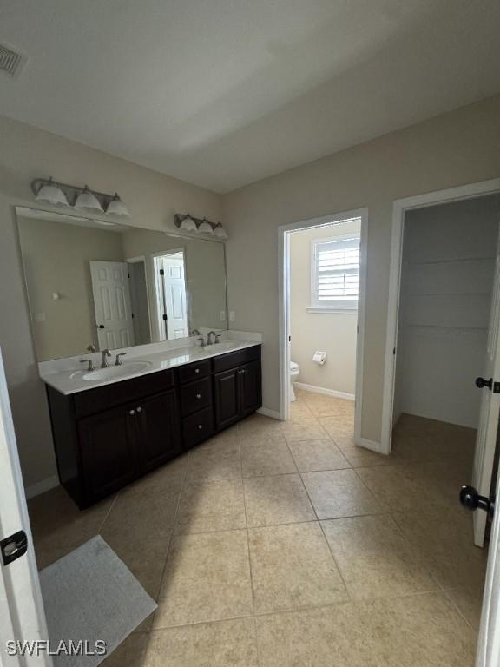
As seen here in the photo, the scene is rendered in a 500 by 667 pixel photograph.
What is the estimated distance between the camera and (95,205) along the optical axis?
79.8 inches

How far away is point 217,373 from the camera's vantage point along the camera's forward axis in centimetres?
260

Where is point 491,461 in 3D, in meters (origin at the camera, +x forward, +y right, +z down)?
(1.35, 1.21, 0.64)

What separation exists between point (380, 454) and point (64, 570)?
231cm

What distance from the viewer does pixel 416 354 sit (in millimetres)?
3004

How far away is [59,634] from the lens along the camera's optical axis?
1.16 meters

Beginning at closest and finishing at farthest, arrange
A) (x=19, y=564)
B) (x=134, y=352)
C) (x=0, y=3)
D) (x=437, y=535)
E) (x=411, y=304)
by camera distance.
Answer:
(x=19, y=564), (x=0, y=3), (x=437, y=535), (x=134, y=352), (x=411, y=304)

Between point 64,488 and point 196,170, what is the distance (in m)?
2.88

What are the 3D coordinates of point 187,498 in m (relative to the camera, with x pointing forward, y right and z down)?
(1.90, -0.44, 1.16)

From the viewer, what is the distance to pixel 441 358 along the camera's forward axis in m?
2.87

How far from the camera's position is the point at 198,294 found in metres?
3.05

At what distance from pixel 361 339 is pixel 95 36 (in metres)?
2.46

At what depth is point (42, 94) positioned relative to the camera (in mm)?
1555

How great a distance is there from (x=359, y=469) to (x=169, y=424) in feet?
5.18

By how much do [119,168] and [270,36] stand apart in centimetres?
156

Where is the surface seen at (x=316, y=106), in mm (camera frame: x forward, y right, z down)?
(1727, 422, -1444)

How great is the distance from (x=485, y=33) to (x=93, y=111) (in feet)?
7.02

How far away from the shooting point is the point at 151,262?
261cm

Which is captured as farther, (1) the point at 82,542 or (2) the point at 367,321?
(2) the point at 367,321

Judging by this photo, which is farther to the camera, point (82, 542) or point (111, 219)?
point (111, 219)

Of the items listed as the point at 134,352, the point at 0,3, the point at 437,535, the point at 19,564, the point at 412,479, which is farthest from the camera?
the point at 134,352

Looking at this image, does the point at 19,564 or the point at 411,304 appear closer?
the point at 19,564

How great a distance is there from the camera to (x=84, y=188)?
204 cm
